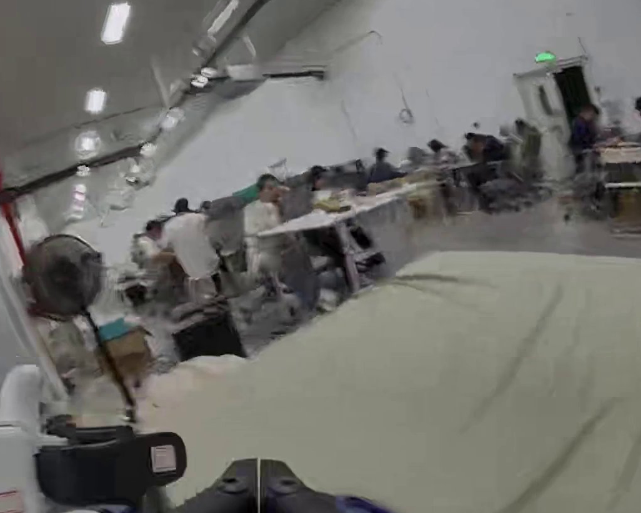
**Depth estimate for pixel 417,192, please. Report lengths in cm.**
Roughly 550.8 cm from the viewpoint.

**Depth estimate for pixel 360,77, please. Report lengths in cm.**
Roughly 834.8 cm from the viewpoint.

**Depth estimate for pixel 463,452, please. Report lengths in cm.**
Roughly 50.1 cm from the viewpoint.

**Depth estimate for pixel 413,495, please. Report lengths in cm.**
Roughly 44.3 cm from the viewpoint.

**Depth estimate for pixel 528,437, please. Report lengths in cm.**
Roughly 48.1 cm from the viewpoint.

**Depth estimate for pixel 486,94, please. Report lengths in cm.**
Roughly 635.3 cm from the viewpoint.

